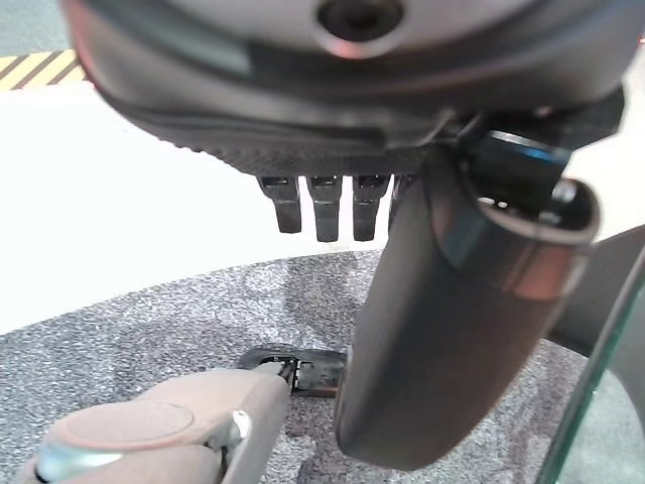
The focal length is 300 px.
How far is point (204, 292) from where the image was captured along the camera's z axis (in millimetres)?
458

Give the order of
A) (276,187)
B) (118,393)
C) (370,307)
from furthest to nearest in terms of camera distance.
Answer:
(118,393) > (276,187) > (370,307)

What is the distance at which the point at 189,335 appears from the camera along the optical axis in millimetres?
442

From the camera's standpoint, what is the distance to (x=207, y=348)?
17.38 inches

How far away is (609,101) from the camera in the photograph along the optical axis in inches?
1.87

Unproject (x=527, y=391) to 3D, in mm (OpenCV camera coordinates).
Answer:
(304, 220, 493)

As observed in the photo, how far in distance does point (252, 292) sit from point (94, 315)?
0.217 metres

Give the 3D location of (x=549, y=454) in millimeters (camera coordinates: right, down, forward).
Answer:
(115, 109, 167)

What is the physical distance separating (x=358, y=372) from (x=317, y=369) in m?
0.392

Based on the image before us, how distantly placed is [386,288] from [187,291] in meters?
0.460

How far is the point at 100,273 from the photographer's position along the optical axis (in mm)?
449

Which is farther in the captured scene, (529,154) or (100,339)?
(100,339)

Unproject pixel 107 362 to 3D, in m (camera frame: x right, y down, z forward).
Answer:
(-0.317, 0.148, 0.419)

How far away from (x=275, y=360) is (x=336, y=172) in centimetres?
38.3

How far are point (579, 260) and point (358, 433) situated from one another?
59 mm

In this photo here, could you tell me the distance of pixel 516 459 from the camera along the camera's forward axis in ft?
1.549

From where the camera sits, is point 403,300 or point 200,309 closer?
point 403,300

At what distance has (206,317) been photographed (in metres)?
0.451

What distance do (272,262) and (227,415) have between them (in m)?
0.310

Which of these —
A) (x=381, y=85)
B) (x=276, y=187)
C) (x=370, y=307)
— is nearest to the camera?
(x=381, y=85)

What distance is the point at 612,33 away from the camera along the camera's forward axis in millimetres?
40

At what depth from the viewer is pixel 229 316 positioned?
1.494ft

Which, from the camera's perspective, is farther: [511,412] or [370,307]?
[511,412]
